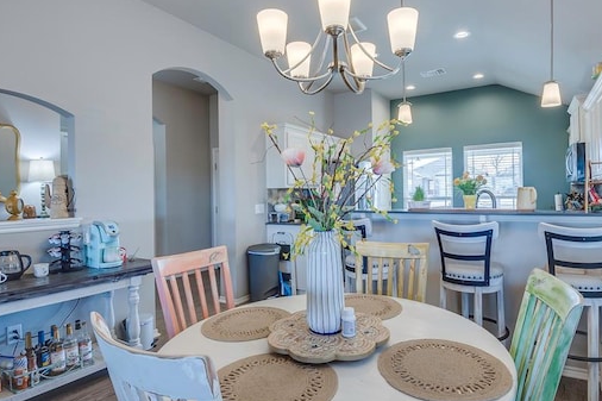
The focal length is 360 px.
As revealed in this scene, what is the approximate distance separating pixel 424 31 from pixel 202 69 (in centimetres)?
252

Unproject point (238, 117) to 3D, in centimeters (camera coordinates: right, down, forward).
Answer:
(-75, -102, 448)

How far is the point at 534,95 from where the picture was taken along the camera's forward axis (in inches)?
237

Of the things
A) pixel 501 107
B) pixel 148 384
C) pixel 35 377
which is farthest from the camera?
pixel 501 107

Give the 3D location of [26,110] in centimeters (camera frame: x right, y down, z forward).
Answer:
(-266, -89, 371)

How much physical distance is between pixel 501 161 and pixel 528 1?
3852 millimetres

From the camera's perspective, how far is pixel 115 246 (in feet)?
9.68

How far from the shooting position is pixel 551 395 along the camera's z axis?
1053 mm

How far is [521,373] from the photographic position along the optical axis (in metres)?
1.28

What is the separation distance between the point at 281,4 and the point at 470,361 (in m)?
3.36

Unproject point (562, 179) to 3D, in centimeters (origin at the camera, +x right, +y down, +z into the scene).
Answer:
(445, -37, 590)

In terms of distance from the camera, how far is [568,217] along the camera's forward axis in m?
2.50

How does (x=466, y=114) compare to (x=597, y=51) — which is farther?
(x=466, y=114)

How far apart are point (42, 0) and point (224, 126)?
206 cm

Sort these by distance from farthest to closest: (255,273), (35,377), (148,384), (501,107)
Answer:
(501,107) > (255,273) > (35,377) > (148,384)

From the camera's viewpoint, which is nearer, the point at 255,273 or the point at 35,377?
the point at 35,377

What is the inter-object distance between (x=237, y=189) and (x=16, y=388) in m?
2.63

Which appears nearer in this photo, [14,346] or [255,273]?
[14,346]

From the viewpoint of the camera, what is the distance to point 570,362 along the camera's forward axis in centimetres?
256

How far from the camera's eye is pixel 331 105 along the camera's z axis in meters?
6.58

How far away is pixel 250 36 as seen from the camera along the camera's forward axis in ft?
13.6

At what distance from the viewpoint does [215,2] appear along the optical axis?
136 inches

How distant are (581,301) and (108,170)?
332cm
